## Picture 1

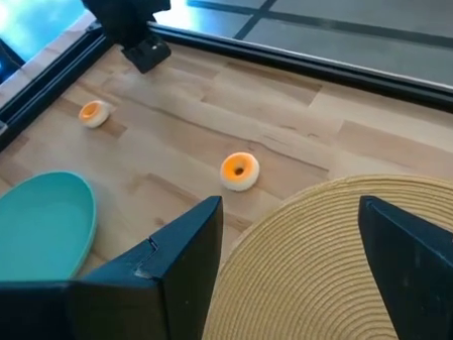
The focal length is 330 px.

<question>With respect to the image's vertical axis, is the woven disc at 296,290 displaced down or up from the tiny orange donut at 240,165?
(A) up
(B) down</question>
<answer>B</answer>
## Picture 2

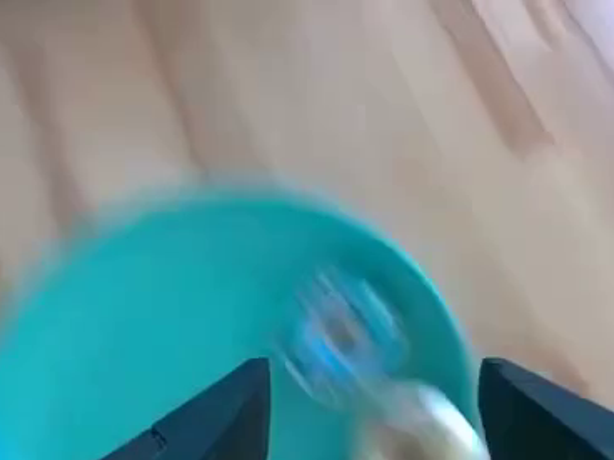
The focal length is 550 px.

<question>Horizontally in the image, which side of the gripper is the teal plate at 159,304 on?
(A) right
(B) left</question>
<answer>B</answer>
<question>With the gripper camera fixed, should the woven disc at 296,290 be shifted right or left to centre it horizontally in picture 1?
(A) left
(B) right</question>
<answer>A</answer>
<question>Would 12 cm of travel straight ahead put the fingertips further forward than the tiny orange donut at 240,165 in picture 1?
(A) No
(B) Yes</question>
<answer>A</answer>
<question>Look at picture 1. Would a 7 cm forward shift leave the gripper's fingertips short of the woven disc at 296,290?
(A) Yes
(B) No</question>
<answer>A</answer>
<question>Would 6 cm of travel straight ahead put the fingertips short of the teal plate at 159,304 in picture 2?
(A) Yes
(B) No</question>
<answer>A</answer>
